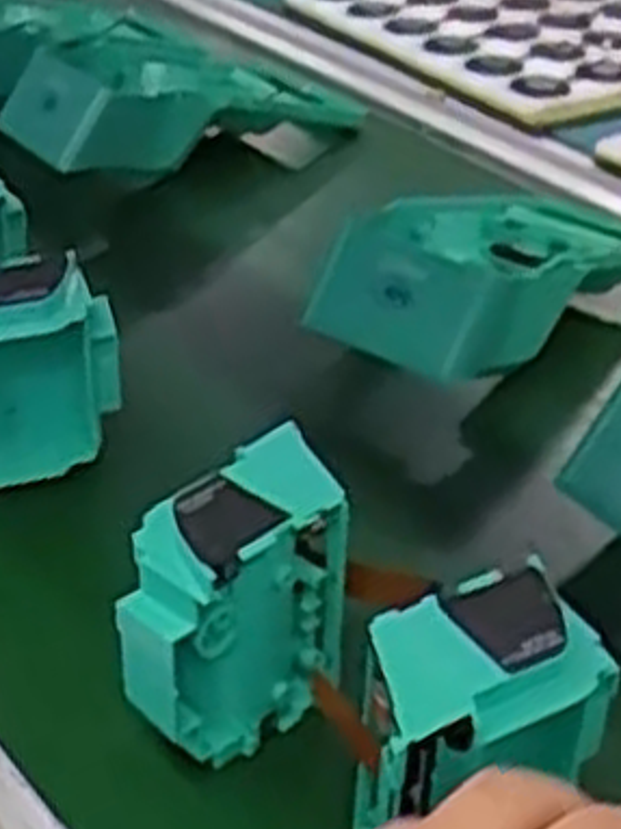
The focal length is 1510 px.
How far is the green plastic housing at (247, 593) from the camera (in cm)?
43.2
